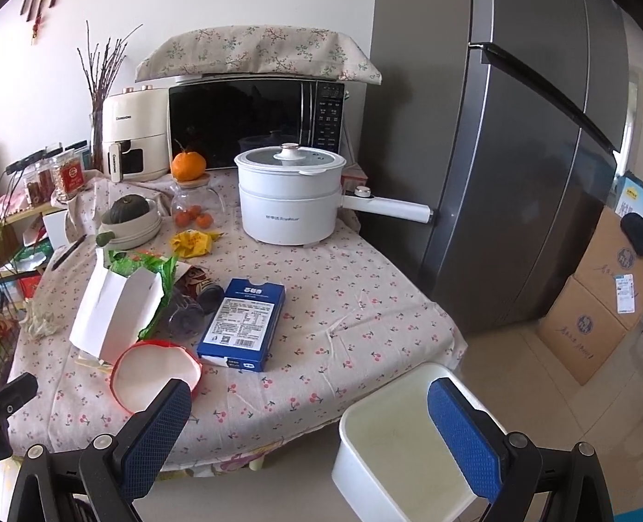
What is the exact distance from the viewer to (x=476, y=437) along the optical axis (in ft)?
0.207

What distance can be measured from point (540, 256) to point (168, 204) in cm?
113.8

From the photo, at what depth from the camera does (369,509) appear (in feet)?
1.096

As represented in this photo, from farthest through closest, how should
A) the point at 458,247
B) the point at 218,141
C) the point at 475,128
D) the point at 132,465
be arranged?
the point at 218,141, the point at 458,247, the point at 475,128, the point at 132,465

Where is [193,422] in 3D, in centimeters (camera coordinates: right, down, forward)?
(-14.8, 18.3, 26.6)

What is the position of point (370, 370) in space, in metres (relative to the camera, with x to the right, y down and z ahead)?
(0.066, 0.145, 0.357)

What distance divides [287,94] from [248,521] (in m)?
0.965

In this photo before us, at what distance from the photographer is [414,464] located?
40.6 centimetres

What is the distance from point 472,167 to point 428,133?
178 millimetres

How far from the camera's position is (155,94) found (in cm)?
61.3

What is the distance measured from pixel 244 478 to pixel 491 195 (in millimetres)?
808

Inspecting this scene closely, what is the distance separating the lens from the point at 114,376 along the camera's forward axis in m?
0.267

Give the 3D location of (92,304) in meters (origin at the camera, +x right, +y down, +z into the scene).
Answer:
(-0.323, 0.049, 0.303)

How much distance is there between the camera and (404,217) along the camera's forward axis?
617 millimetres

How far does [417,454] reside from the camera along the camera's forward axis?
0.423 meters

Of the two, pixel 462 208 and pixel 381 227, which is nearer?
pixel 462 208

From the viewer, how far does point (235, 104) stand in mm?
615

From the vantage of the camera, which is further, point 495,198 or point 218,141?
point 218,141

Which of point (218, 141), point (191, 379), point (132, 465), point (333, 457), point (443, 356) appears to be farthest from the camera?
point (218, 141)

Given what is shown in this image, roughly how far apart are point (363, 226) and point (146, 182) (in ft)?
2.464

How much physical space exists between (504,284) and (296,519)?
0.822m

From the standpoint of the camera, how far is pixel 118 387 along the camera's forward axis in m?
0.265

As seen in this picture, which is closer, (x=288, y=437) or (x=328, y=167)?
(x=288, y=437)
